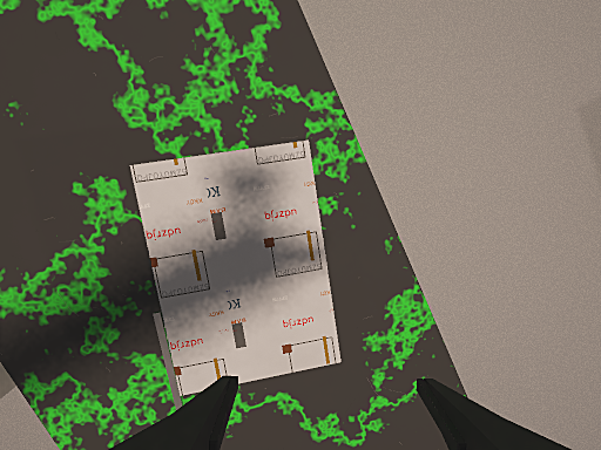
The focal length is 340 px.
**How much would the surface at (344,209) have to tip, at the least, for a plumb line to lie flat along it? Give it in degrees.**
90°

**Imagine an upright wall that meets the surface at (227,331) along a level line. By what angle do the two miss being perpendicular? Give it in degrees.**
0°

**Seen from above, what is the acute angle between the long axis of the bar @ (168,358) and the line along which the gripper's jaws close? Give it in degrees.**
79°

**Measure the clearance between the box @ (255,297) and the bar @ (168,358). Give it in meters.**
0.034m

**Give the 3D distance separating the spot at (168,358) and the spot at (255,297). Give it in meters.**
0.179m

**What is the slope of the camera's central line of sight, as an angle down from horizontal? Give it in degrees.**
81°

